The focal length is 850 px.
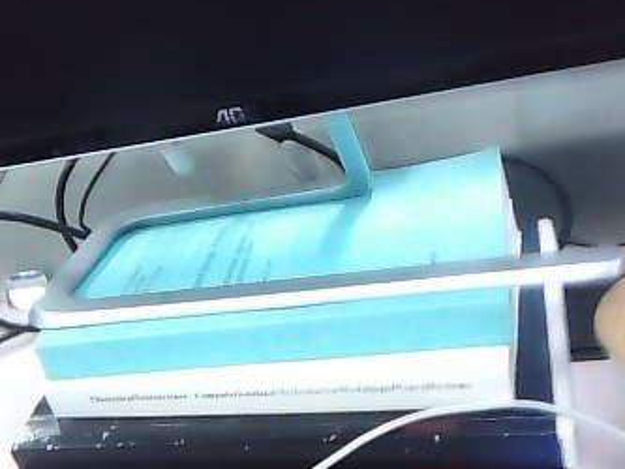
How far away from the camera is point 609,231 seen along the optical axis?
0.628 m

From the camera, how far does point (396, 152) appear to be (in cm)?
63.0

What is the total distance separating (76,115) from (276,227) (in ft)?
0.454

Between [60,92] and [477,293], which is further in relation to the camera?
[60,92]

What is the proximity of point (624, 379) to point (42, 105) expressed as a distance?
322mm

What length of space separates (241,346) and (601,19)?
0.229 metres

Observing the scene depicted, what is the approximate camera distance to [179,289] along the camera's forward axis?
0.462 metres

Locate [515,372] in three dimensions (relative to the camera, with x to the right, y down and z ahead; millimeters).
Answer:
(98, 67, 422)

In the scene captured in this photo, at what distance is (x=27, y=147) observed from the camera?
1.549ft

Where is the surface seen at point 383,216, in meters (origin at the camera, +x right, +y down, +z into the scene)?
(0.041, -0.010, 0.501)

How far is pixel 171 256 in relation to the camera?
0.517 meters

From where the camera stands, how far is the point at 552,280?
16.02 inches

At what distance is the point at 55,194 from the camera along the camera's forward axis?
669mm

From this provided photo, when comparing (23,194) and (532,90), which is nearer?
(532,90)

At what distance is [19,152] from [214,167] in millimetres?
157

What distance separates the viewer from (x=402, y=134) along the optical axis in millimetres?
623

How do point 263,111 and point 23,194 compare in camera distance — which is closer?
point 263,111

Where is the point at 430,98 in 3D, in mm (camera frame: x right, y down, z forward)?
(58, -67, 428)

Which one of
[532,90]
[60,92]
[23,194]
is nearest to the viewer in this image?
[60,92]

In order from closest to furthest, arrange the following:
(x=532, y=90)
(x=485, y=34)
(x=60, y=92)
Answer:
(x=485, y=34) < (x=60, y=92) < (x=532, y=90)

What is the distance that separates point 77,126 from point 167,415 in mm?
165

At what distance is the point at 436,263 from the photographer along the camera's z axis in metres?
0.433

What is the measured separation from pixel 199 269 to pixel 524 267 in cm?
18.4
